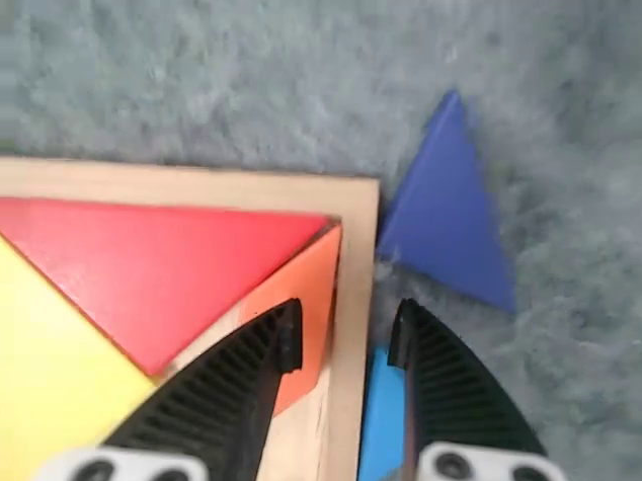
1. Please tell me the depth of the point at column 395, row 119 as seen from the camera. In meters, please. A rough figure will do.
0.14 meters
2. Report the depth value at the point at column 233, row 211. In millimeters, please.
134 millimeters
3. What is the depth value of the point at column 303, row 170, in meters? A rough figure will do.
0.14 meters
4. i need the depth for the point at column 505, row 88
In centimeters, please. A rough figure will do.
14 centimeters
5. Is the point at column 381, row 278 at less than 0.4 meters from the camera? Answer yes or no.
yes
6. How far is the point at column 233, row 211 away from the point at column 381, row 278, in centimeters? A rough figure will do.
5 centimeters
